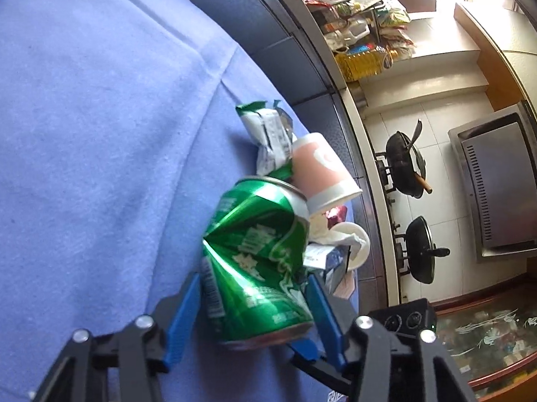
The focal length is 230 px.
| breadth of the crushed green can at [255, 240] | 0.060 metres |
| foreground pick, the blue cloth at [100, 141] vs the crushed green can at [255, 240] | the blue cloth |
